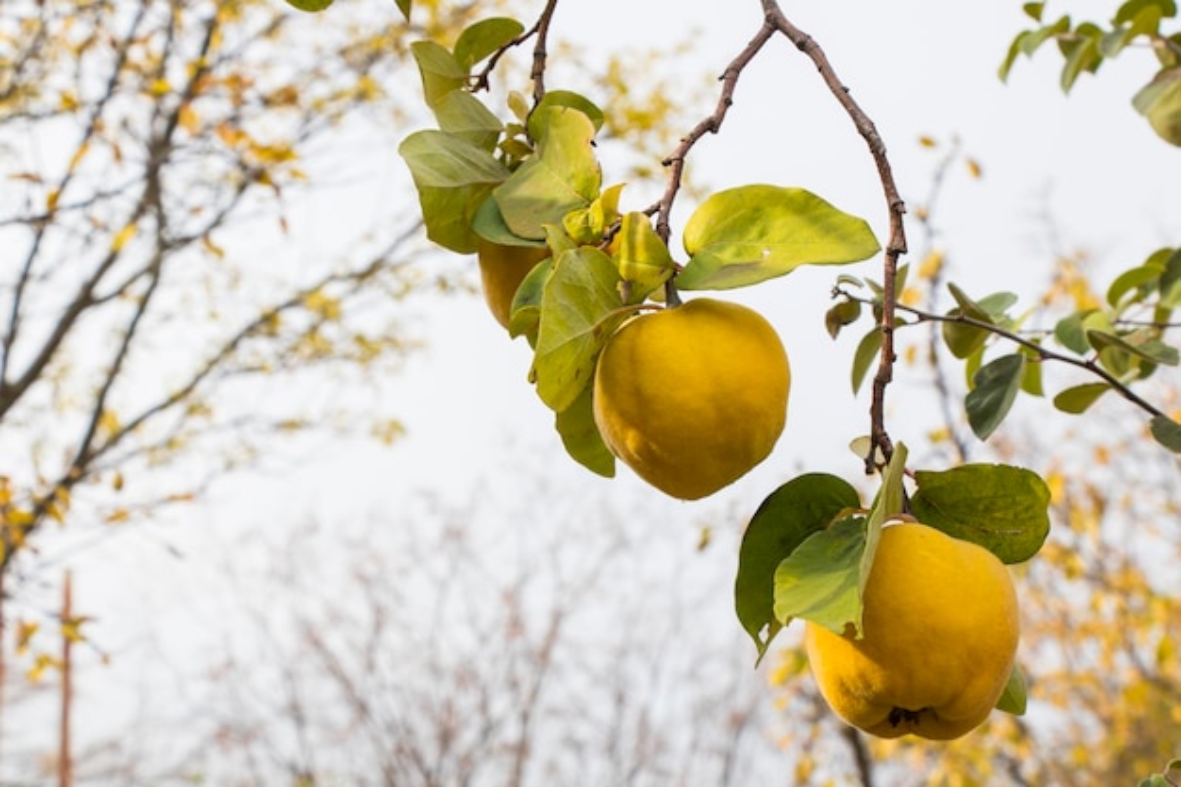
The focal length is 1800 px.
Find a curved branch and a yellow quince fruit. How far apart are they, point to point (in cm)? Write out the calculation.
Curved branch: pixel (704, 129), depth ≈ 69.5 cm
Yellow quince fruit: pixel (921, 638), depth ≈ 64.7 cm
Difference across the image ≈ 20.5 cm
Depth difference = 69.5 - 64.7 = 4.8 cm
Straight-line distance = √(difference across the image² + depth difference²) = √(20.5² + 4.8²) = 21.1 cm
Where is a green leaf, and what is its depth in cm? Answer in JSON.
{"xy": [766, 236], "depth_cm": 67.7}
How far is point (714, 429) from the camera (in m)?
0.668
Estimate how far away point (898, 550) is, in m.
0.652
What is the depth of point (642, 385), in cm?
66.5
